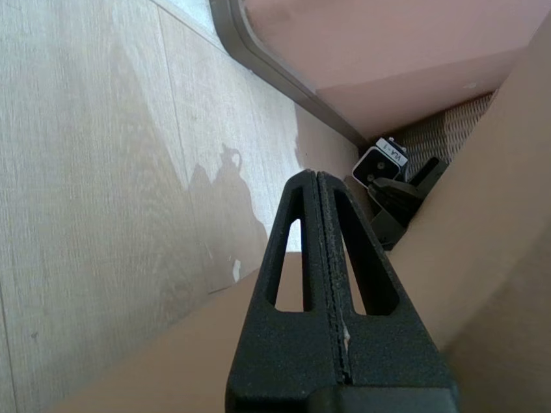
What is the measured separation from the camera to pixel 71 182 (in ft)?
0.886

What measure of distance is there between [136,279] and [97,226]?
4.9 centimetres

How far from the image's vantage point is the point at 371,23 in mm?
586

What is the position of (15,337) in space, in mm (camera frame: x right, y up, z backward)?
(-133, -67, -216)

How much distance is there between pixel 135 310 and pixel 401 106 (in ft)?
2.617

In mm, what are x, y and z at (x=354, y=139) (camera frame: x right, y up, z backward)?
(200, 170, -1064)

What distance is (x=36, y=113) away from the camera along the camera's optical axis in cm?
25.7

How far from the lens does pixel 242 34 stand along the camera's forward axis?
51.8 cm

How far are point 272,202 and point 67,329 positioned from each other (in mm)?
342

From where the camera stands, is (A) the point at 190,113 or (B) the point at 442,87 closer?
(A) the point at 190,113

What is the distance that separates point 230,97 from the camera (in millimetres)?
512

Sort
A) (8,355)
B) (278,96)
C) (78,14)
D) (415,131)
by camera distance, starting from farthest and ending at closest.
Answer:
(415,131), (278,96), (78,14), (8,355)

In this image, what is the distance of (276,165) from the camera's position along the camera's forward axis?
59.4cm

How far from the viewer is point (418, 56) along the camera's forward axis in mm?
710

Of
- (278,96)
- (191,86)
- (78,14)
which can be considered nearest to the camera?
(78,14)

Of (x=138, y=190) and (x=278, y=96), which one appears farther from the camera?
(x=278, y=96)

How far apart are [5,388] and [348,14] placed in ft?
1.788

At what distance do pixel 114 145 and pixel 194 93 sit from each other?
14.7 cm

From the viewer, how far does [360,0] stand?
0.536 m

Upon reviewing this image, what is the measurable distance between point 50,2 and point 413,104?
0.805m

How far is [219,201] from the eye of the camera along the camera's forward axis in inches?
17.02

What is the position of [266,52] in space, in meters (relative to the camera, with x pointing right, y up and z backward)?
(-0.012, 0.206, -0.561)

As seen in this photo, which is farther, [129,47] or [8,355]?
[129,47]
